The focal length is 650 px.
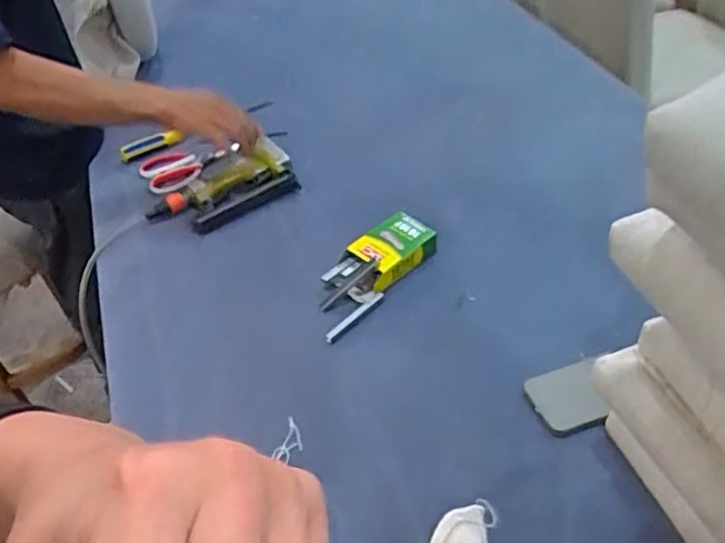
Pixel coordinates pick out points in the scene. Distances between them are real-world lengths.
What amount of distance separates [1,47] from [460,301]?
27.23 inches

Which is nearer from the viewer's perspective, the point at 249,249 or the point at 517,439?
the point at 517,439

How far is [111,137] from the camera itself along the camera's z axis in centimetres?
114.6

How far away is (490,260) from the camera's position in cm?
93.4

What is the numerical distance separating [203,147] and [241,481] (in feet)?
3.470

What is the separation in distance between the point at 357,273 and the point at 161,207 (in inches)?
14.66

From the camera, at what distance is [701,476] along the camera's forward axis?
0.558 metres

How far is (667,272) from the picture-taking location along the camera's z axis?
49.6cm

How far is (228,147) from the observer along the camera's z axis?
1058mm

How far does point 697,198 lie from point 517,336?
0.448 m

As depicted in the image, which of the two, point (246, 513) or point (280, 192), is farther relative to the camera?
point (280, 192)

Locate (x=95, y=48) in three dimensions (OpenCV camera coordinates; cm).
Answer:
(-52.2, -43.6, 128.1)

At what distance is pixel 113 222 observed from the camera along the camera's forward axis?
42.72 inches

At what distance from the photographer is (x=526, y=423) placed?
743 mm

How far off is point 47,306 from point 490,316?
5.439ft

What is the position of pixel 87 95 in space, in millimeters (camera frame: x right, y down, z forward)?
(-372, -238, 885)

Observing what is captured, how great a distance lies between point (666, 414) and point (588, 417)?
0.135 metres

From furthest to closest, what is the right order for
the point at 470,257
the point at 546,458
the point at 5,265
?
the point at 5,265, the point at 470,257, the point at 546,458

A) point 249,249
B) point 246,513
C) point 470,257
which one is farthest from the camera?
point 249,249

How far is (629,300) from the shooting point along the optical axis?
81.3cm

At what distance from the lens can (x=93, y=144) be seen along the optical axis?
1.110 meters

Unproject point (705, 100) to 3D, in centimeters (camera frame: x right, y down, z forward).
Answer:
(20.6, -10.3, 38.9)

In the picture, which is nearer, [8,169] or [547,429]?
[547,429]
